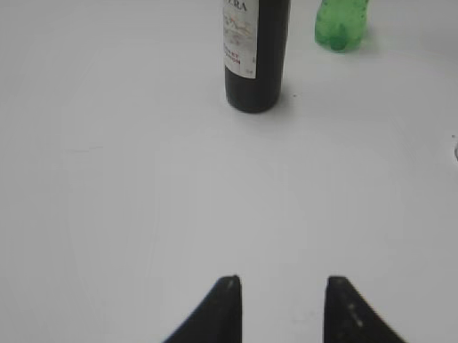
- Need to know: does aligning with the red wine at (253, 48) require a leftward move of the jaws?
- yep
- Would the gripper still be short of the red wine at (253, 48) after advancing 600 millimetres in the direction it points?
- nope
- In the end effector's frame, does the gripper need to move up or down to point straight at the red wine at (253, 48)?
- up
